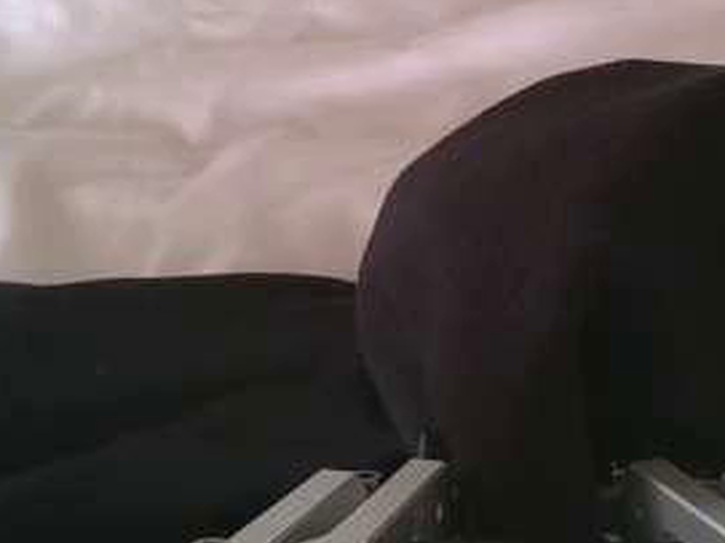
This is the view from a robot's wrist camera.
(1) I want to know how far the surface at (137,183) is from the surface at (33,201). Give it in cm. Tell me briefly.
Solution: roughly 4.5 cm
(2) distance camera the surface at (111,260)
Give it in cm. Tell me briefly.
Solution: Roughly 42.1 cm from the viewpoint.
(3) Am I right that the surface at (33,201) is closer to the camera than the surface at (311,271), or not? (yes/no)
Solution: no
